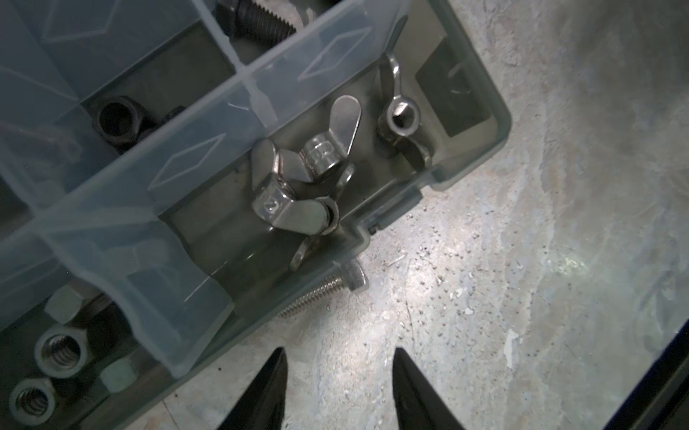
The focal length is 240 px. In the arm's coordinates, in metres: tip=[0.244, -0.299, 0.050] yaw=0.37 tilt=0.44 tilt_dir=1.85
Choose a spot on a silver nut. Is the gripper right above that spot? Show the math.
Silver nut: at (63, 353)
Going straight down, the gripper lands at: (333, 314)
Offset right in the picture: about -0.134 m
Offset up in the picture: about -0.010 m
Picture right, in the arm's axes = (cos(yaw), sin(yaw)) = (cos(0.37), sin(0.37)) = (0.932, 0.362)
Picture up, in the arm's axes = (-sin(yaw), cos(yaw)) = (-0.362, 0.932)
Move = offset right * picture right + offset up * picture up = -0.134 * (0.932, 0.362) + (-0.010) * (-0.362, 0.932) = (-0.121, -0.058) m
Target = tip + move = (0.244, -0.299) + (-0.121, -0.058) = (0.123, -0.357) m
Length of the move = sqrt((-0.121)^2 + (-0.058)^2) = 0.134 m
Lined up (within 0.02 m)? 0.134 >= 0.02, so no
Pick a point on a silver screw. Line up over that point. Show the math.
Silver screw: at (352, 278)
Going straight down, the gripper lands at: (333, 314)
Offset right in the picture: about 0.009 m
Offset up in the picture: about 0.026 m
Picture right, in the arm's axes = (cos(yaw), sin(yaw)) = (cos(0.37), sin(0.37)) = (0.932, 0.362)
Picture up, in the arm's axes = (-sin(yaw), cos(yaw)) = (-0.362, 0.932)
Move = offset right * picture right + offset up * picture up = 0.009 * (0.932, 0.362) + 0.026 * (-0.362, 0.932) = (-0.001, 0.027) m
Target = tip + move = (0.244, -0.299) + (-0.001, 0.027) = (0.243, -0.272) m
Length of the move = sqrt((-0.001)^2 + 0.027^2) = 0.027 m
Lined up to begin with (within 0.02 m)? 0.027 >= 0.02, so no
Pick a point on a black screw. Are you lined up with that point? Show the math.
Black screw: at (242, 18)
Going straight down, the gripper lands at: (333, 314)
Offset right in the picture: about -0.042 m
Offset up in the picture: about 0.137 m
Picture right, in the arm's axes = (cos(yaw), sin(yaw)) = (cos(0.37), sin(0.37)) = (0.932, 0.362)
Picture up, in the arm's axes = (-sin(yaw), cos(yaw)) = (-0.362, 0.932)
Move = offset right * picture right + offset up * picture up = -0.042 * (0.932, 0.362) + 0.137 * (-0.362, 0.932) = (-0.089, 0.112) m
Target = tip + move = (0.244, -0.299) + (-0.089, 0.112) = (0.155, -0.187) m
Length of the move = sqrt((-0.089)^2 + 0.112^2) = 0.143 m
Lined up (within 0.02 m)? 0.143 >= 0.02, so no
